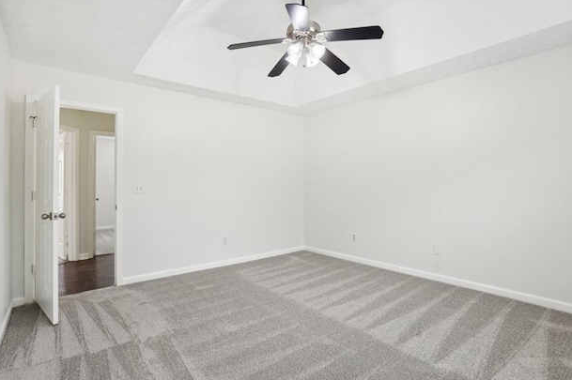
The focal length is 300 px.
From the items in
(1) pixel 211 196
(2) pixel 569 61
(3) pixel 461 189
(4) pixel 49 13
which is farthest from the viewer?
(1) pixel 211 196

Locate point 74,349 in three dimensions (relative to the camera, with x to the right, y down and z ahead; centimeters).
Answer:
(-147, 111, 206)

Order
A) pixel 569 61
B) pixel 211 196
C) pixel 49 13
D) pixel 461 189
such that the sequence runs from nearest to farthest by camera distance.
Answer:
pixel 49 13
pixel 569 61
pixel 461 189
pixel 211 196

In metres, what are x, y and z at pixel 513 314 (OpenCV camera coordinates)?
(1.98, 1.09, 2.65)

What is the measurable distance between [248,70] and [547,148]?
11.2ft

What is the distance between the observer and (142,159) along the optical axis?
3591mm

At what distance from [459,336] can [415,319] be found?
1.15 ft

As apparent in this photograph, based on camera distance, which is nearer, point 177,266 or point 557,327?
point 557,327

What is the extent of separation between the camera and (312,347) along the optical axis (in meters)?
2.13

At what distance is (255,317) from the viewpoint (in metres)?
2.61

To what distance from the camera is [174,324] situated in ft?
8.07

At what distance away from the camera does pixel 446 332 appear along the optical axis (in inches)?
92.1

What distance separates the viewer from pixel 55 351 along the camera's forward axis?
80.0 inches

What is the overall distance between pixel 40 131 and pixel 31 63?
2.63ft

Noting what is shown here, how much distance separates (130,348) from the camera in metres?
2.08

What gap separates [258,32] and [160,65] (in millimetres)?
1237

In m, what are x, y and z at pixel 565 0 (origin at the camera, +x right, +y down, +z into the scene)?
(2.12, -1.44, 2.31)

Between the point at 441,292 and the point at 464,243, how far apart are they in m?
0.62

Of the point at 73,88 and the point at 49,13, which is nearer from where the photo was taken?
the point at 49,13

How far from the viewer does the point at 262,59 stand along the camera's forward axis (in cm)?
418

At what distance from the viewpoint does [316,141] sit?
502 centimetres

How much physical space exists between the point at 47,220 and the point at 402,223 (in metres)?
3.81

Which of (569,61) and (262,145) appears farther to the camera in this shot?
(262,145)
